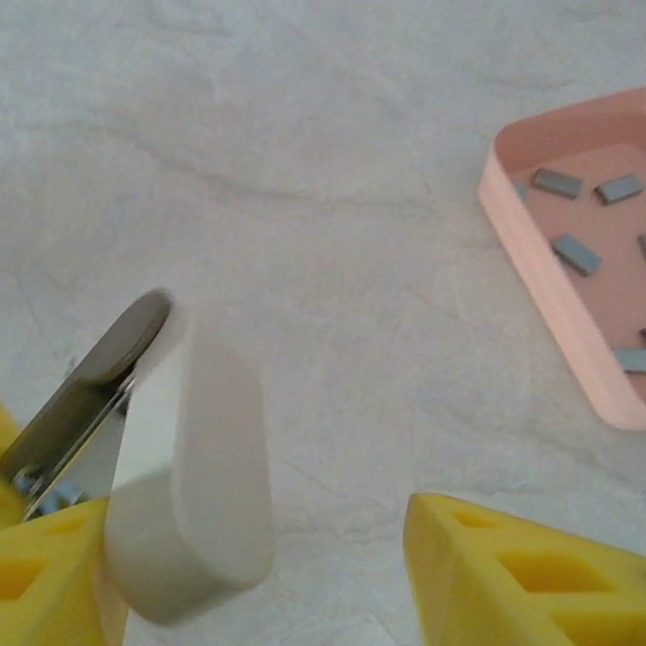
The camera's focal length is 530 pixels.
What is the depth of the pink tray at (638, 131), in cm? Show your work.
Actual size ≈ 16.9 cm
Edges: (588, 102), (588, 395)
Apparent size = 395 − 102 = 293 px
Depth = focal length × actual size / apparent size = 530 × 16.9 / 293 = 30.6 cm
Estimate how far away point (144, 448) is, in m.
0.092
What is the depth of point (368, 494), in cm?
26.5
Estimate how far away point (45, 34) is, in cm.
39.2
